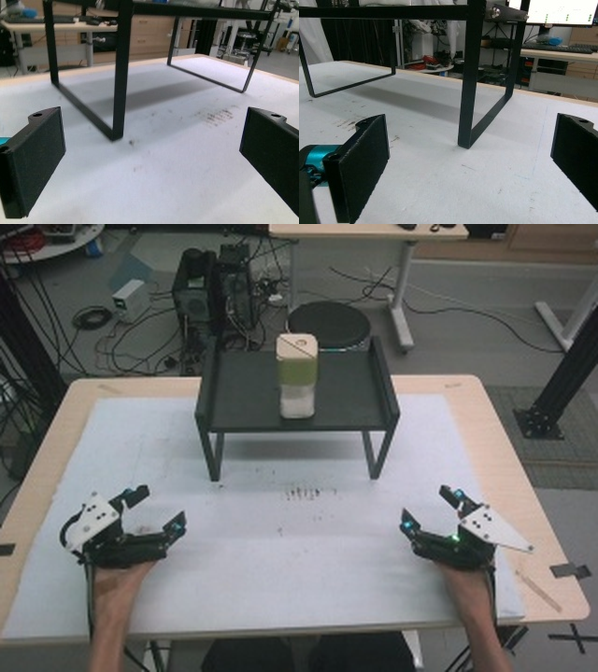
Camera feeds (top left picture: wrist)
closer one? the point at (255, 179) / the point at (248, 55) point at (255, 179)
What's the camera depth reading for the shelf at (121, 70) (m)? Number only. 0.195
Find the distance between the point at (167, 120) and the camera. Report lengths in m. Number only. 0.293
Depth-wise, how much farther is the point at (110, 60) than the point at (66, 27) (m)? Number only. 1.652
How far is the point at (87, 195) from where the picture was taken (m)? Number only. 0.168
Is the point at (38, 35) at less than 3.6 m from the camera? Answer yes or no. yes
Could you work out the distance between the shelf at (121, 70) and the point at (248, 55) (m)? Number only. 4.190
